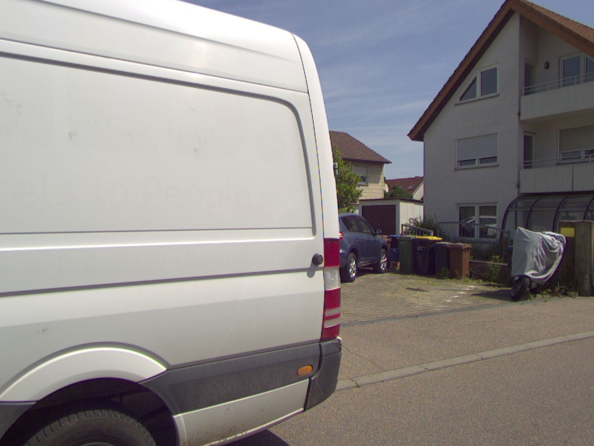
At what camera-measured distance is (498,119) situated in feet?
65.9

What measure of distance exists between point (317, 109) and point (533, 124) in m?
20.2

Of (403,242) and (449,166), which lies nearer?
(403,242)

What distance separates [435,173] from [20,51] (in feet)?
71.9

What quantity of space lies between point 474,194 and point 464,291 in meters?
11.6

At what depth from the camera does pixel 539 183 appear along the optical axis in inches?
741

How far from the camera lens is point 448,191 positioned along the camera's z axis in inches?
863

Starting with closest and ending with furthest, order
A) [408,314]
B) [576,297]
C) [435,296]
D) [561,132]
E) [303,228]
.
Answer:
[303,228] < [408,314] < [435,296] < [576,297] < [561,132]

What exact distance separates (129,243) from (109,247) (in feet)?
0.29

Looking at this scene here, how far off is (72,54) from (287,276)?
1520 millimetres

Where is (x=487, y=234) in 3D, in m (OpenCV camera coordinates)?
(7.72, 0.44, 20.59)

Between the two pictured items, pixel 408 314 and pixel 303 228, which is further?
pixel 408 314

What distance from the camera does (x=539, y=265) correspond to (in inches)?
422

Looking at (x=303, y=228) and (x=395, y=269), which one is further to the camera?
(x=395, y=269)

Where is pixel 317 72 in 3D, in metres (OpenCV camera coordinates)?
(0.11, -0.82, 2.73)

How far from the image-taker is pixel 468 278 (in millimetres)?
12560

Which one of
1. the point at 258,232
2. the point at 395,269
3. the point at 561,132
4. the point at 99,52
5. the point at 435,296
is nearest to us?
the point at 99,52

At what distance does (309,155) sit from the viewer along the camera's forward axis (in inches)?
109

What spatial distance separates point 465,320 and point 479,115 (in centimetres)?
1528

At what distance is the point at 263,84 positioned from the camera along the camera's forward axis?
262cm

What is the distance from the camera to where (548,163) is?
60.9 feet

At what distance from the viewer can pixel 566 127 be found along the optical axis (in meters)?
19.5

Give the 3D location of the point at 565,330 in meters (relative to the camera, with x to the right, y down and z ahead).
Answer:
(3.76, 1.46, 7.23)
